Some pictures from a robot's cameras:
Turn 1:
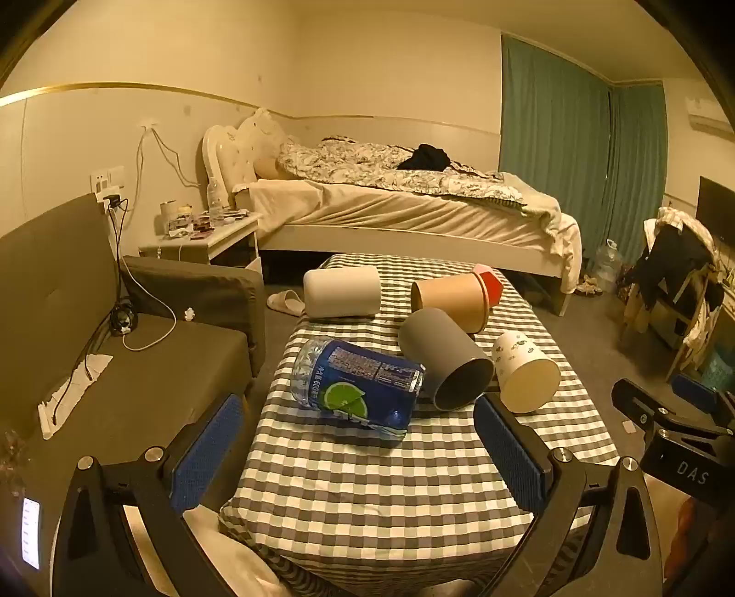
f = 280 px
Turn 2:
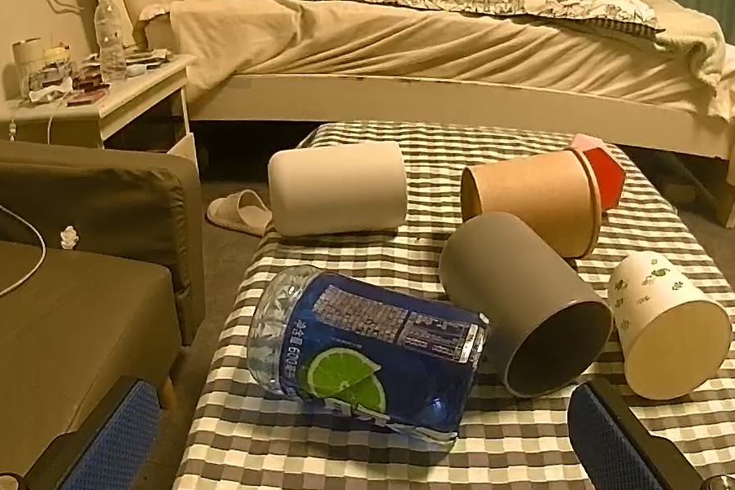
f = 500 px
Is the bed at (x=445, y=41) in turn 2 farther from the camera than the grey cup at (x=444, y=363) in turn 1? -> Yes.
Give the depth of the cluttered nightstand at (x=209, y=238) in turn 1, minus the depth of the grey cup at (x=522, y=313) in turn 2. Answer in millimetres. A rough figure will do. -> 654
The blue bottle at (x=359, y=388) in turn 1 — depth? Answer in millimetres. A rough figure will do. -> 219
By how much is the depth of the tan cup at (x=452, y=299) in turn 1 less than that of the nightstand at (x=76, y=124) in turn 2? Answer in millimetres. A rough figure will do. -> 533
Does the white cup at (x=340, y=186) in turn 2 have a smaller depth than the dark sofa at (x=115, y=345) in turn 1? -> Yes.
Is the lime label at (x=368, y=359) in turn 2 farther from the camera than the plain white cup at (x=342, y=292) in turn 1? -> No.
